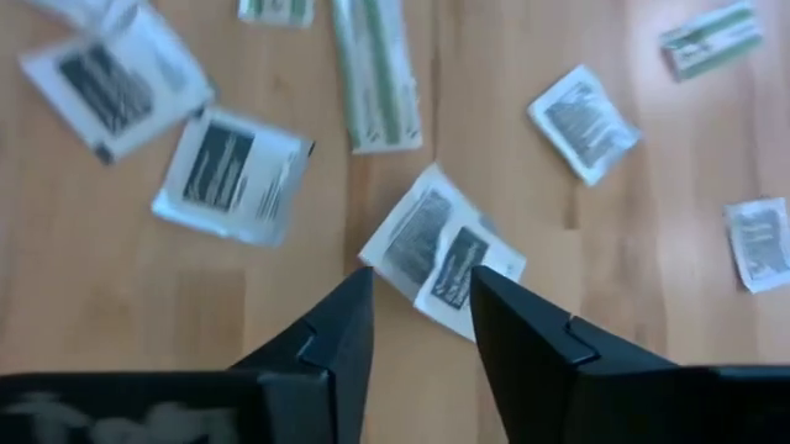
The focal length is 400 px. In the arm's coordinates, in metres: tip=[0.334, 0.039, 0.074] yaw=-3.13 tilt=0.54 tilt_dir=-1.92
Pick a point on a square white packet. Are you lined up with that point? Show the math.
Square white packet: at (432, 241)
Going straight down, the gripper lands at: (378, 281)
Gap right in the picture ≈ 0.026 m
Gap up in the picture ≈ 0.020 m
Picture right, in the arm's axes = (cos(yaw), sin(yaw)) = (cos(-3.13), sin(-3.13)) = (-1.000, -0.012)
Picture up, in the arm's axes = (-sin(yaw), cos(yaw)) = (0.012, -1.000)
Move = gap right · picture right + gap up · picture up = 0.026 · (-1.000, -0.012) + 0.020 · (0.012, -1.000) = (-0.026, -0.020) m
Goal = tip + move = (0.334, 0.039) + (-0.026, -0.020) = (0.308, 0.019) m
Length of the move = √((-0.026)² + (-0.020)²) = 0.033 m
Lined up (within 0.02 m)? 0.033 ≥ 0.02, so no
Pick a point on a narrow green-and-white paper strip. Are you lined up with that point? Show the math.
Narrow green-and-white paper strip: at (722, 35)
Going straight down, the gripper lands at: (378, 281)
Gap right in the picture ≈ 0.235 m
Gap up in the picture ≈ 0.162 m
Picture right, in the arm's axes = (cos(yaw), sin(yaw)) = (cos(-3.13), sin(-3.13)) = (-1.000, -0.012)
Picture up, in the arm's axes = (-sin(yaw), cos(yaw)) = (0.012, -1.000)
Move = gap right · picture right + gap up · picture up = 0.235 · (-1.000, -0.012) + 0.162 · (0.012, -1.000) = (-0.233, -0.165) m
Goal = tip + move = (0.334, 0.039) + (-0.233, -0.165) = (0.101, -0.126) m
Length of the move = √((-0.233)² + (-0.165)²) = 0.286 m
Lined up (within 0.02 m)? 0.286 ≥ 0.02, so no
